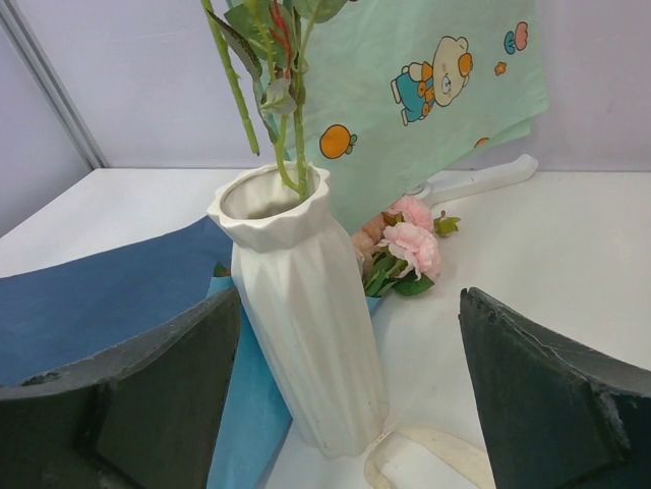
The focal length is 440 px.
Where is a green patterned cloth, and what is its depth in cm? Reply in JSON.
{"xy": [412, 92], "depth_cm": 45.4}
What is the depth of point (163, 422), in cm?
8.8
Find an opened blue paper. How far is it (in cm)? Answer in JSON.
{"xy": [46, 316], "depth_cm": 56.8}
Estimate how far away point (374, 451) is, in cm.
36.1
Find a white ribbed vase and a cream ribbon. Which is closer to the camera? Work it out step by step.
White ribbed vase: at (305, 306), depth ≈ 25.5 cm
Cream ribbon: at (432, 453), depth ≈ 35.5 cm
Compare the depths: 25.5 < 35.5
Closer to the camera: white ribbed vase
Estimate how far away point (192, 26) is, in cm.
70.1
